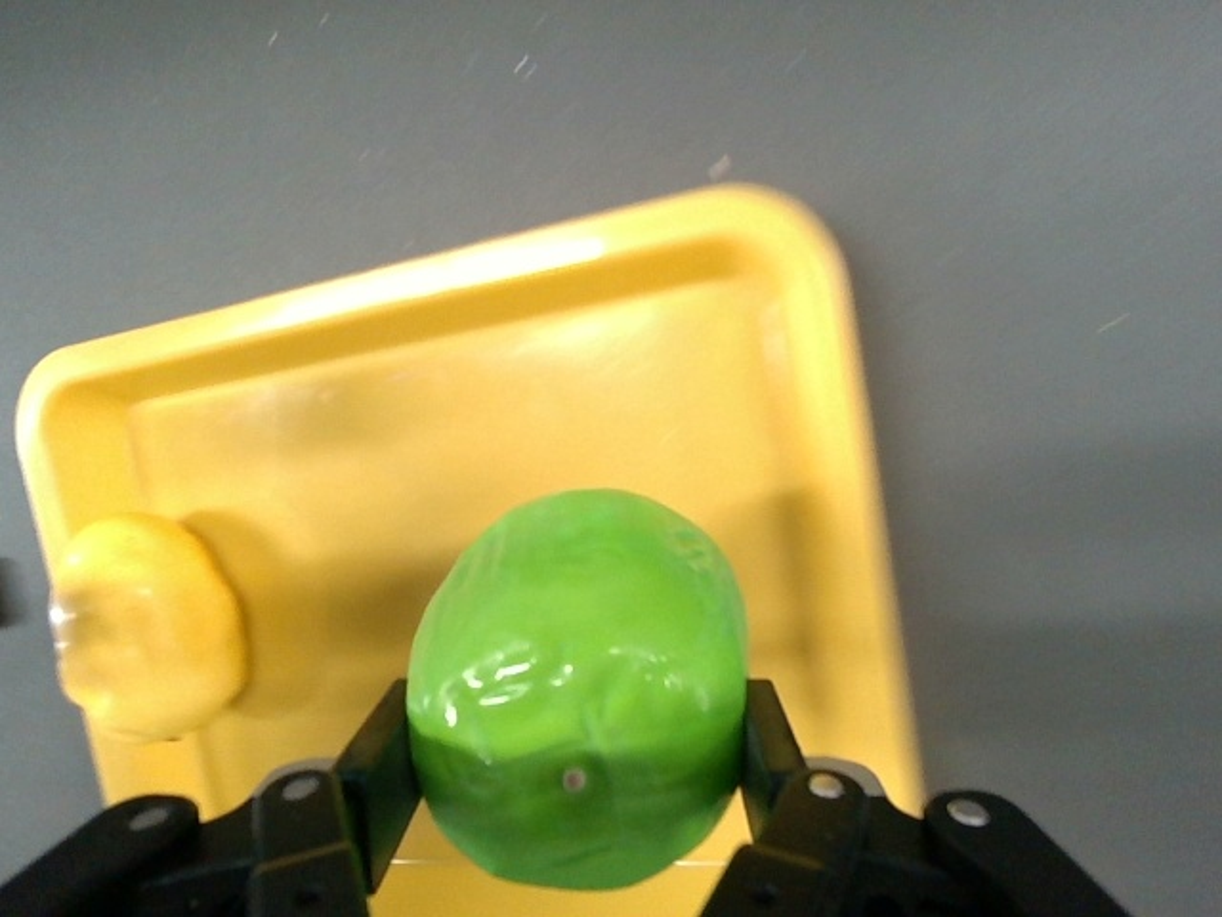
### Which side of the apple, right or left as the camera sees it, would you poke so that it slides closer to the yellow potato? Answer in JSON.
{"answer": "right"}

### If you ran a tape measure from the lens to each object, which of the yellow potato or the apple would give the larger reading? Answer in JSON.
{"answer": "the yellow potato"}

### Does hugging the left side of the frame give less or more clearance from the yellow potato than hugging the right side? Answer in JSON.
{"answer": "less"}

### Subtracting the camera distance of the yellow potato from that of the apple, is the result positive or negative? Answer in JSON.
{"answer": "negative"}

